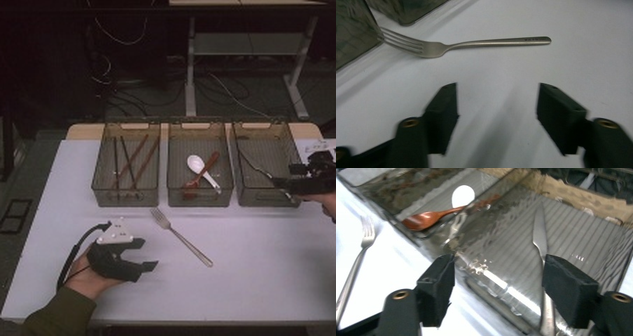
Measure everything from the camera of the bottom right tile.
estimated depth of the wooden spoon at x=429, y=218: 27 cm
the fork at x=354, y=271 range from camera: 24 cm
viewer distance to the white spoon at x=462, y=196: 30 cm
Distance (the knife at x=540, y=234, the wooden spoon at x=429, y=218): 19 cm
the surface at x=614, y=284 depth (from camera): 14 cm
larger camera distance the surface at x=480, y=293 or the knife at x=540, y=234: the knife at x=540, y=234
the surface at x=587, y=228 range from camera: 26 cm
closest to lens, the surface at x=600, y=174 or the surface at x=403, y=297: the surface at x=403, y=297
